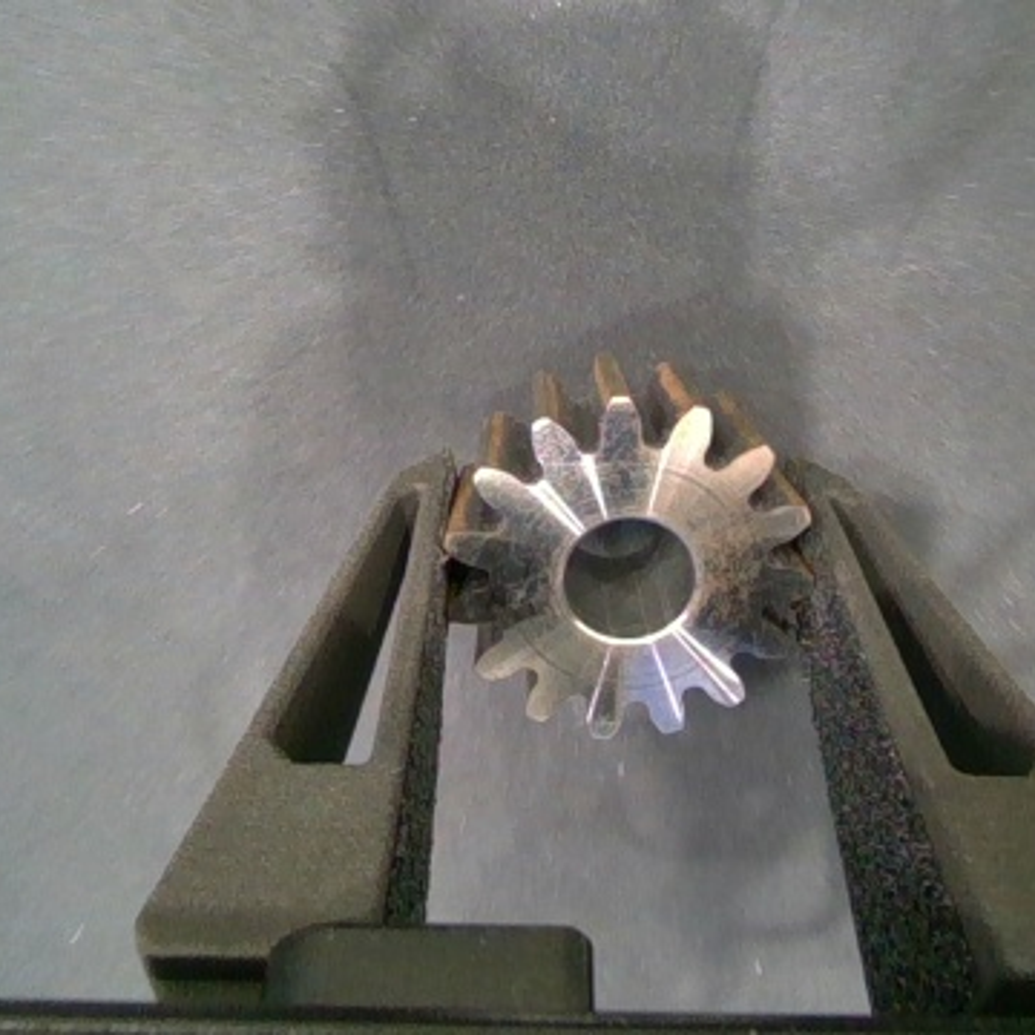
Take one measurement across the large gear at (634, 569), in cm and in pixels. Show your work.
Physical span ~ 4.1 cm
Edges: (450, 539), (779, 593)
Span in the image = sqrt((779 - 450)**2 + (593 - 539)**2) = 333 px
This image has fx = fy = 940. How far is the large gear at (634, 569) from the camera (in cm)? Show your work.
Depth = focal length * physical span / span in the image = 940 * 4.1 / 333 = 11.6 cm
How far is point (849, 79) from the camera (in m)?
0.126
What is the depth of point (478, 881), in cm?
17.3
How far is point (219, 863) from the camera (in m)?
0.068
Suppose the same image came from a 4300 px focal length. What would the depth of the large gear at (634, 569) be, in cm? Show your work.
Depth = focal length * physical span / span in the image = 4300 * 4.1 / 333 = 52.9 cm
